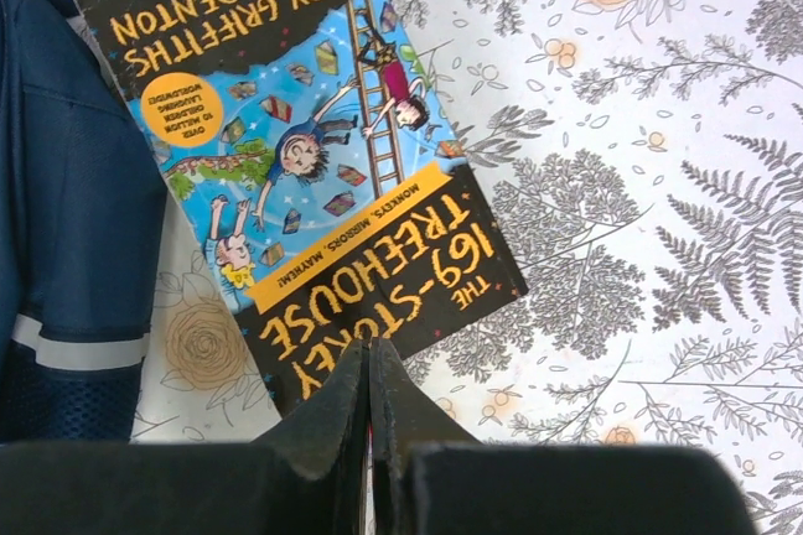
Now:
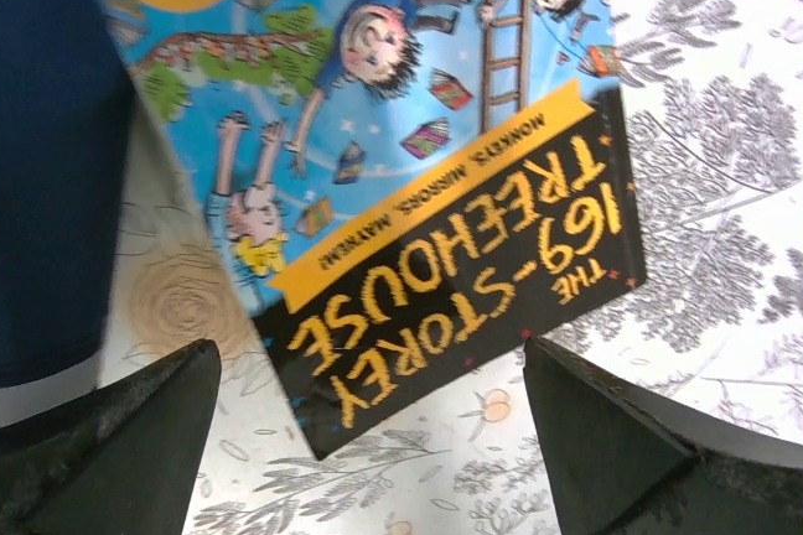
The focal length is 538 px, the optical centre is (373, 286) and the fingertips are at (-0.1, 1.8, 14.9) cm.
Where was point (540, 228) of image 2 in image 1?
[431, 256]
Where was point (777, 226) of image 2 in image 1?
[637, 250]
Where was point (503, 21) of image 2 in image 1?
[379, 134]
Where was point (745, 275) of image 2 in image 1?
[625, 291]
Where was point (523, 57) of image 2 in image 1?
[396, 152]
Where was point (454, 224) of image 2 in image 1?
[367, 256]
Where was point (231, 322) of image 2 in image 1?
[233, 351]
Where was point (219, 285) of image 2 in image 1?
[224, 324]
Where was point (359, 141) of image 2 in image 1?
[296, 208]
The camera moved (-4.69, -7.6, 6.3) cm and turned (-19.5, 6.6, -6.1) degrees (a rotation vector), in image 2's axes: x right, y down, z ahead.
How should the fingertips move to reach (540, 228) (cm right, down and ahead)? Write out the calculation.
Same point in image 1: (431, 256)
Lens distortion: small
With the camera's turn undone = (431, 256) rotated by (19.5, -6.6, 6.1) degrees = (384, 66)
Parallax in y = 66 - 228 = -162 px
Pixels from centre = 66 - 286 = -220 px
Depth = (focal length · move down - pixels from centre · move ahead) / parallax = (538 · (-7.6) - (-220) · 6.3) / (-162) = (-4088.8 - (-1386)) / (-162) = -2702.8 / (-162) = 16.7 cm
Right of the camera = (x - centre x) · depth / focal length = (540 - 373) · 16.7 / 538 = 5.2 cm
Down from the camera = (y - centre y) · depth / focal length = (228 - 286) · 16.7 / 538 = -1.8 cm
From the fingertips = (right, down, depth) - fingertips = (5.2, -1.8, 16.7) - (-0.1, 1.8, 14.9) = (5.3, -3.6, 1.8) cm
Would the fingertips close on that exact spot? no
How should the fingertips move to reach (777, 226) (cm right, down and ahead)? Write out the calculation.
Same point in image 1: (637, 250)
Lens distortion: small
With the camera's turn undone = (637, 250) rotated by (19.5, -6.6, 6.1) degrees = (592, 88)
Parallax in x = 592 - 777 = -185 px
Pixels from centre = 592 - 373 = 219 px
Depth = (focal length · move right - pixels from centre · move ahead) / parallax = (538 · (-4.69) - 219 · 6.3) / (-185) = (-2523.22 - 1379.7) / (-185) = -3902.92 / (-185) = 21.1 cm
Right of the camera ≈ 16.1 cm
Down from the camera ≈ -2.4 cm
From the fingertips = (right, down, depth) - fingertips = (16.1, -2.4, 21.1) - (-0.1, 1.8, 14.9) = (16.2, -4.2, 6.2) cm
Would the fingertips close on that exact spot? no
